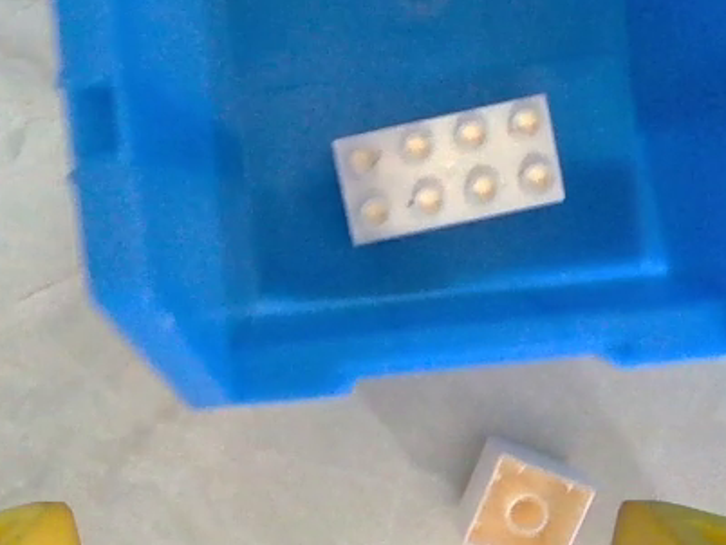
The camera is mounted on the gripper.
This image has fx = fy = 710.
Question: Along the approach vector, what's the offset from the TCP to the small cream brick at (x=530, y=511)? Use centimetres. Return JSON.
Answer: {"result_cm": 9.6}

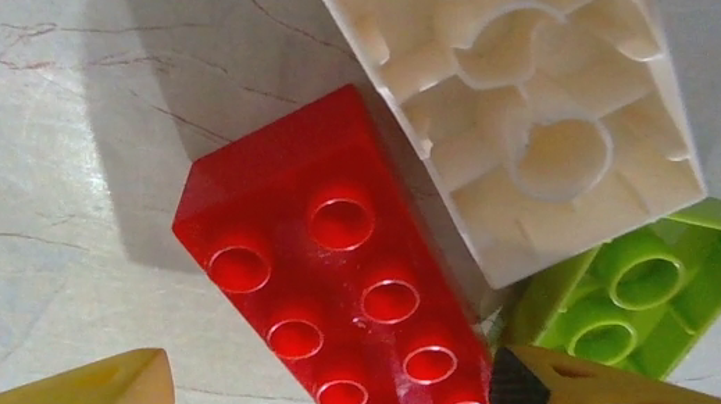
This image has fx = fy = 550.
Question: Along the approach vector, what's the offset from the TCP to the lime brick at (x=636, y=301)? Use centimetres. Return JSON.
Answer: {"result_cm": 1.1}

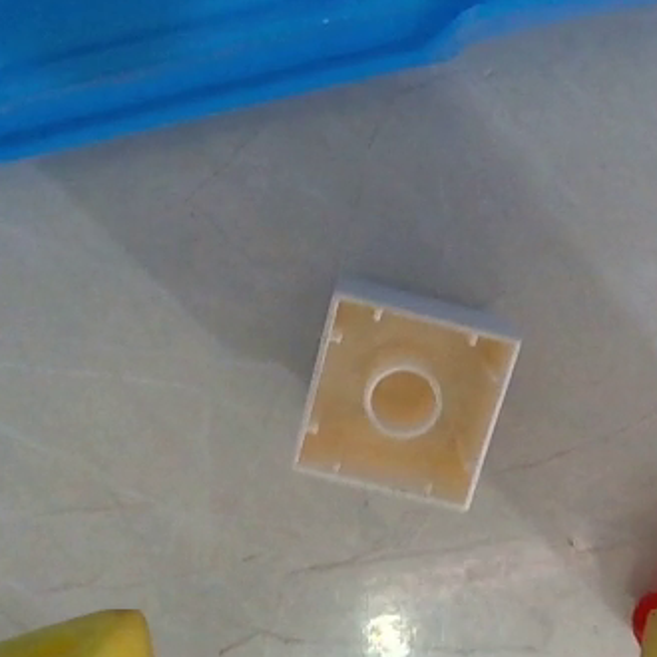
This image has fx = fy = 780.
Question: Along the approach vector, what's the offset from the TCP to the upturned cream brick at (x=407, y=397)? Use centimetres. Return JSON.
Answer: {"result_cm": 4.8}

